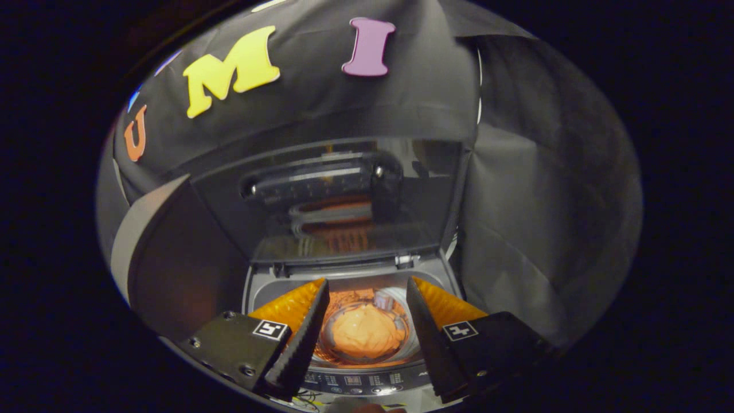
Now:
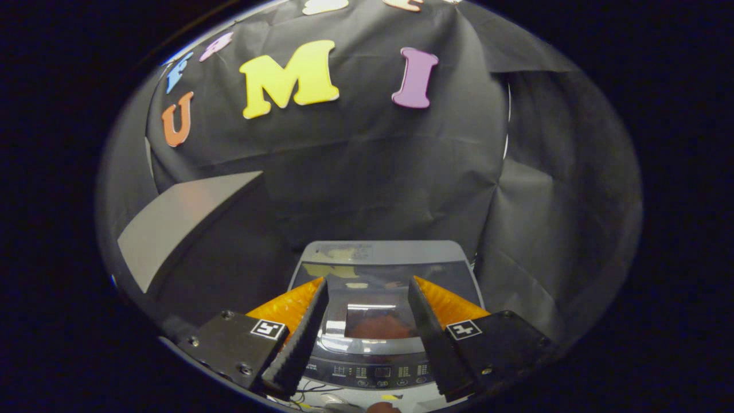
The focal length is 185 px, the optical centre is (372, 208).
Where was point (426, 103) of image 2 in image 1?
[384, 70]
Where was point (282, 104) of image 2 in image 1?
[222, 96]
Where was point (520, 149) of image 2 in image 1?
[496, 114]
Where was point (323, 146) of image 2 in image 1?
[271, 130]
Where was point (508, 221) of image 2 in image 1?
[489, 192]
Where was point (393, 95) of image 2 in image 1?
[343, 65]
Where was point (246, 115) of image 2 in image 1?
[190, 114]
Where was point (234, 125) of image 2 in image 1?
[181, 126]
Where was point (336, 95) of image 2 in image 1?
[277, 75]
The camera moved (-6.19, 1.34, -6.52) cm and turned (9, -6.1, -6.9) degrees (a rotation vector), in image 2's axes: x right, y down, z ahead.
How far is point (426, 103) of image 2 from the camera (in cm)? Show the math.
In image 1: (384, 70)
Lens distortion: too large to triangulate
Estimated depth ≈ 54.5 cm
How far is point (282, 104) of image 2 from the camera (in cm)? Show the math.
In image 1: (222, 96)
Lens distortion: too large to triangulate
Estimated depth ≈ 48.0 cm
